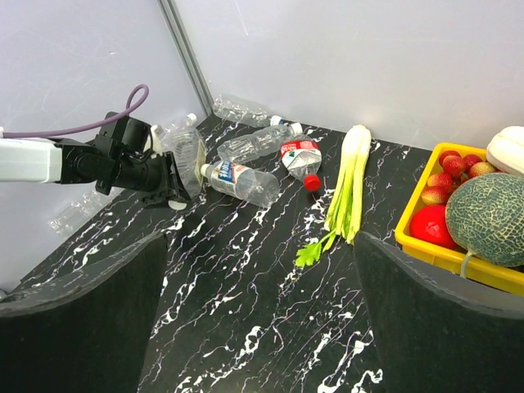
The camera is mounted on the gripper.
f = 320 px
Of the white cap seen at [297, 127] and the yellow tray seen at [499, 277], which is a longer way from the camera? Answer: white cap
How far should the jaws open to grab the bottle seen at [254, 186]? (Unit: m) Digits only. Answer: 0.070
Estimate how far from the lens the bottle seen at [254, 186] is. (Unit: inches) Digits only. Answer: 25.5
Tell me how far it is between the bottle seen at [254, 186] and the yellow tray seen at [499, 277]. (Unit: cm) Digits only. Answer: 42.7
